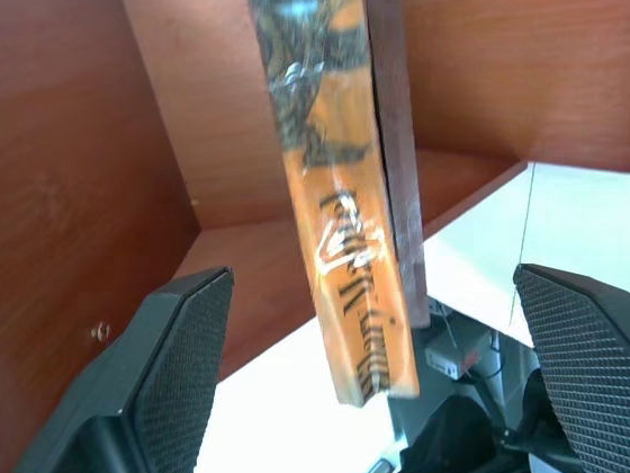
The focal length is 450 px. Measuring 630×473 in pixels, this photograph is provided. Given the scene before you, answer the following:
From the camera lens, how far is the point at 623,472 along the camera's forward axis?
2.73 inches

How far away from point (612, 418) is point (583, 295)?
21 millimetres

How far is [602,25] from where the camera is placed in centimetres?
24.6

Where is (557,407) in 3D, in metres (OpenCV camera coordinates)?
(0.050, 0.035, 0.088)

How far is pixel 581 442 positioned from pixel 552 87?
0.265m

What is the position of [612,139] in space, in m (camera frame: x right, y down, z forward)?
(0.187, -0.061, 0.270)

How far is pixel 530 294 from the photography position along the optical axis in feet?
0.328

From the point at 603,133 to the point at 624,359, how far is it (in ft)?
0.848

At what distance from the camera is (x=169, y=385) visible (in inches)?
2.76

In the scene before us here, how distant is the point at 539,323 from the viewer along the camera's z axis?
0.316 feet

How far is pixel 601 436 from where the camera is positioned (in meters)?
0.074

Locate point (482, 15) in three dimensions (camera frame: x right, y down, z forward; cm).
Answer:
(11.4, -15.1, 29.6)

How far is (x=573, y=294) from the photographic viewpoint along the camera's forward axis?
0.273 ft

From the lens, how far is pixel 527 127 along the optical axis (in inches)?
12.14

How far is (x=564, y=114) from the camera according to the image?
0.285 metres

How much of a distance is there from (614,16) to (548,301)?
0.233m
